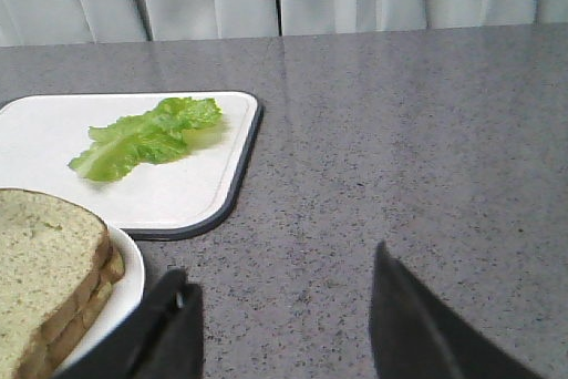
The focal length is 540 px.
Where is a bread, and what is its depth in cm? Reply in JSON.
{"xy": [28, 279], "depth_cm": 34.4}
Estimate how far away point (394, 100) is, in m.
0.583
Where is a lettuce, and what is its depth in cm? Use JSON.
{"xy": [148, 137], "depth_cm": 52.1}
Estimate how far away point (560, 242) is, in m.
0.384
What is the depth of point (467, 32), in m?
0.722
